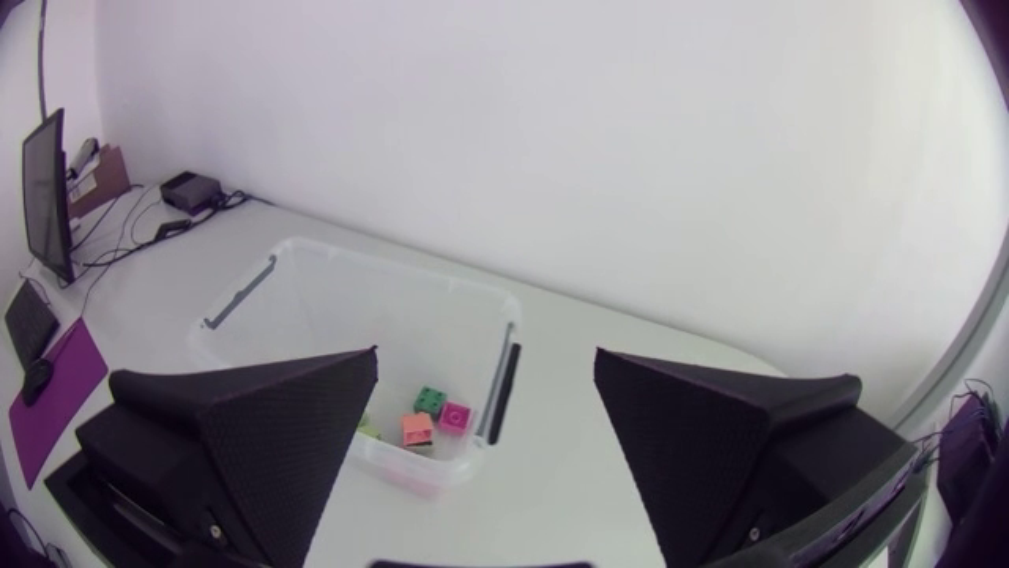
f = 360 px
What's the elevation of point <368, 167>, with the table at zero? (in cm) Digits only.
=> 14.5
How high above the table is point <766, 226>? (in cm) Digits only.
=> 23.6
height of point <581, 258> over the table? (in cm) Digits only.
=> 7.5
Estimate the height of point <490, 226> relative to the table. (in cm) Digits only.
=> 8.6
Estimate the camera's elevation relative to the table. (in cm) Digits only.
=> 39.8
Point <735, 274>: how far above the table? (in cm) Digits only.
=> 13.6
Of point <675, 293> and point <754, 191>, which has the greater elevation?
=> point <754, 191>
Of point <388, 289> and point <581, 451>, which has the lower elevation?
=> point <581, 451>
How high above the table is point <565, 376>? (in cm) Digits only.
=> 0.0
